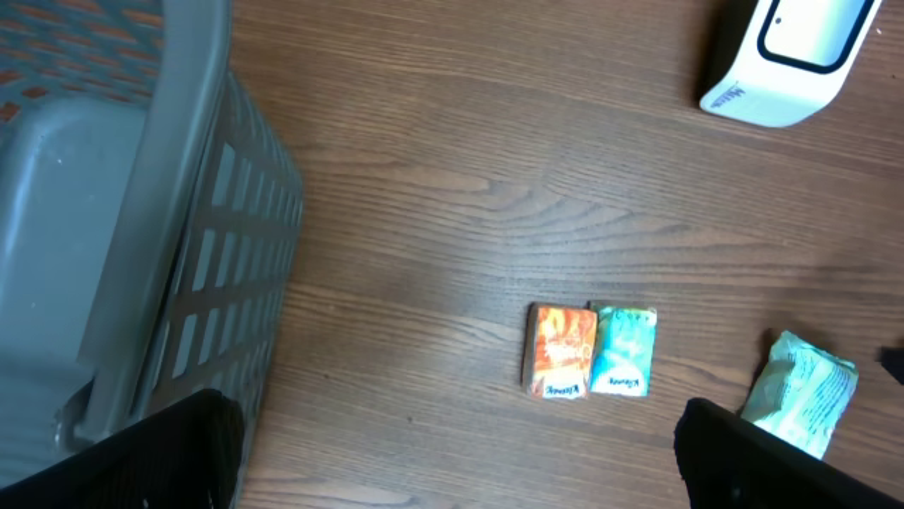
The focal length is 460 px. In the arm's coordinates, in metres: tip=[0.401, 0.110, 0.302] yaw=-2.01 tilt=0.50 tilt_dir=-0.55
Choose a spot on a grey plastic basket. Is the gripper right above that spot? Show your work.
Grey plastic basket: pixel (151, 181)
Going straight down, the gripper lands at: (431, 309)
Offset right in the image ≈ -0.075 m
Offset up in the image ≈ 0.053 m
Image right, in the arm's axes = (cos(yaw), sin(yaw)) = (cos(-2.01), sin(-2.01)) = (-0.425, -0.905)
Image up, in the arm's axes = (-sin(yaw), cos(yaw)) = (0.905, -0.425)
Move = offset right · image right + offset up · image up = -0.075 · (-0.425, -0.905) + 0.053 · (0.905, -0.425) = (0.080, 0.045) m
Goal = tip + move = (0.401, 0.110) + (0.080, 0.045) = (0.481, 0.155) m
Length of the move = √(0.080² + 0.045²) = 0.092 m
Lined up (within 0.02 m)? 0.092 ≥ 0.02, so no
